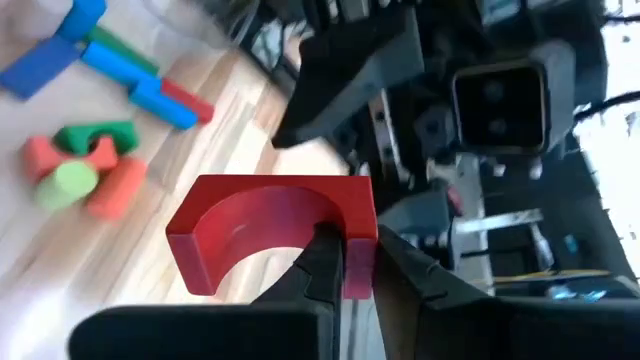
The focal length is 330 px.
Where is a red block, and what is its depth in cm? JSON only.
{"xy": [245, 214], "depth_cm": 11.5}
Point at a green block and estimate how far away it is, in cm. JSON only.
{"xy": [101, 35], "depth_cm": 34.0}
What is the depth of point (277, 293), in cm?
6.1
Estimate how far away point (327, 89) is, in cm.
13.5
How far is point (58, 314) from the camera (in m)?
0.273
